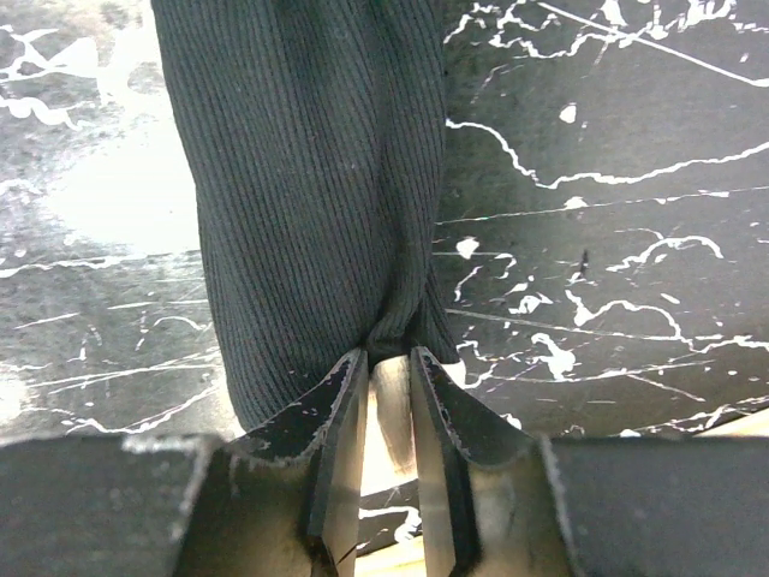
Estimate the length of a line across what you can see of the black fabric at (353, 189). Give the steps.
Real span ≈ 6.9 cm
Edge pixels: (198, 214), (441, 175)
Span in the image = √((441 − 198)² + (214 − 175)²) = 246 px
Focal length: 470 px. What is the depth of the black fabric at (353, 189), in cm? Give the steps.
Depth = focal length × real span ÷ span in the image = 470 × 6.9 ÷ 246 = 13.2 cm
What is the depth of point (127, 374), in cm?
15.3
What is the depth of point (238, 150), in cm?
12.3
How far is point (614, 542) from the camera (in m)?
0.030
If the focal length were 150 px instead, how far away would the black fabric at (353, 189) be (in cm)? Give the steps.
Depth = focal length × real span ÷ span in the image = 150 × 6.9 ÷ 246 = 4.2 cm
